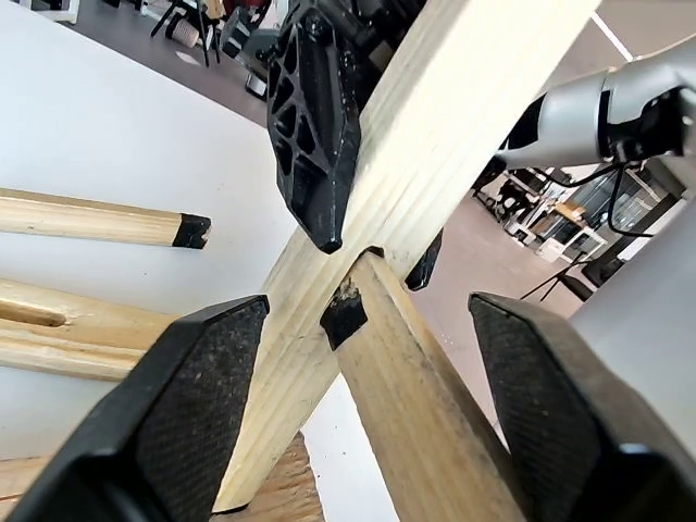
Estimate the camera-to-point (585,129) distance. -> ~24 cm
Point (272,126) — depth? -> ~12 cm
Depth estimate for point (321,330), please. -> ~11 cm
